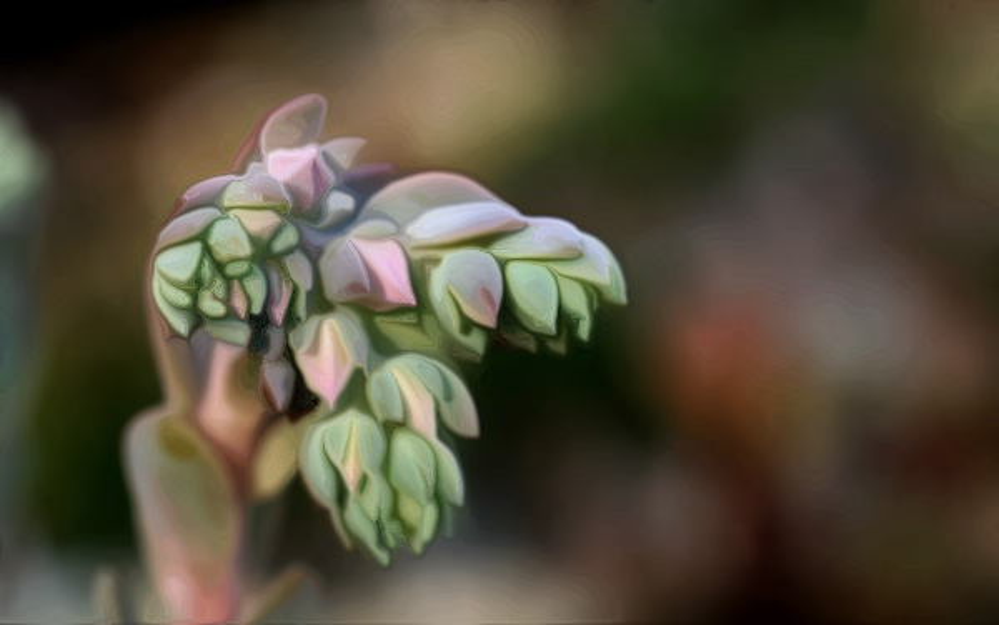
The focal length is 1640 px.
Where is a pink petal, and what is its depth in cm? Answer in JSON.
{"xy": [302, 174], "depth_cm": 15.9}
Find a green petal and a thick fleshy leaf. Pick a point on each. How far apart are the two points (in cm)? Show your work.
Green petal: at (533, 295), depth ≈ 15.4 cm
Thick fleshy leaf: at (425, 195), depth ≈ 16.7 cm
Difference across the image ≈ 1.5 cm
Depth difference = 16.7 - 15.4 = 1.3 cm
Straight-line distance = √(difference across the image² + depth difference²) = √(1.5² + 1.3²) = 2.0 cm
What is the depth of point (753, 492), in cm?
16.8
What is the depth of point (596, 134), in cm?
17.2
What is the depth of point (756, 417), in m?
0.168
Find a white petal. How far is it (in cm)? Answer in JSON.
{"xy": [462, 224], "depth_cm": 15.7}
